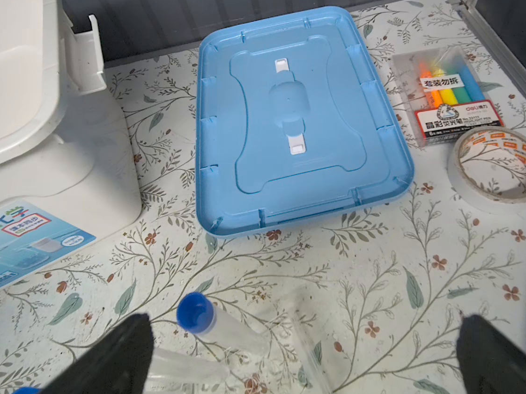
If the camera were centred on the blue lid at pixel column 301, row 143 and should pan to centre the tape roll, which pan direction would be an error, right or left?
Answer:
left
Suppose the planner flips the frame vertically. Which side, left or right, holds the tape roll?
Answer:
right
